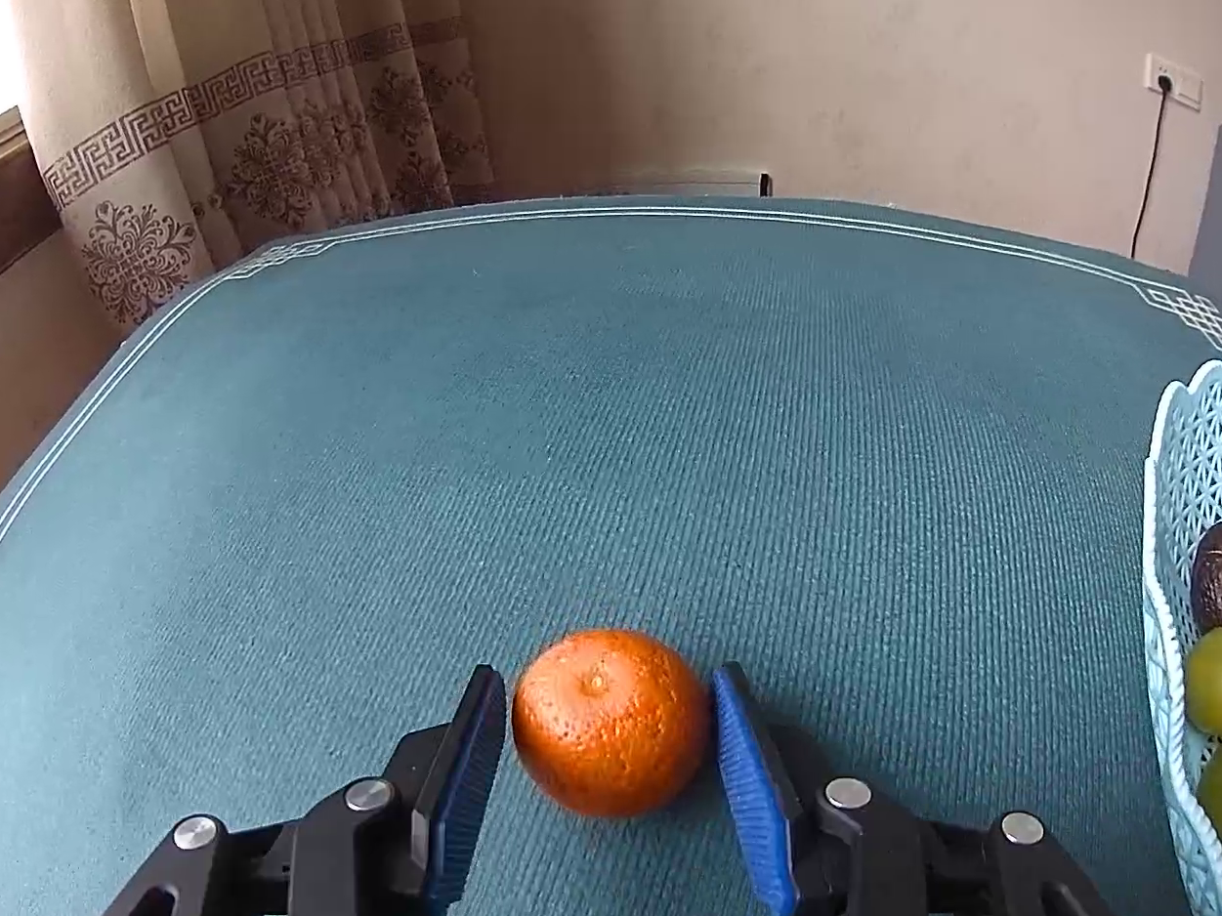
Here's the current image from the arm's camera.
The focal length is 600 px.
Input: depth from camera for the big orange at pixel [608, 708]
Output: about 11 centimetres
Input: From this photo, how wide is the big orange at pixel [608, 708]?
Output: about 4 centimetres
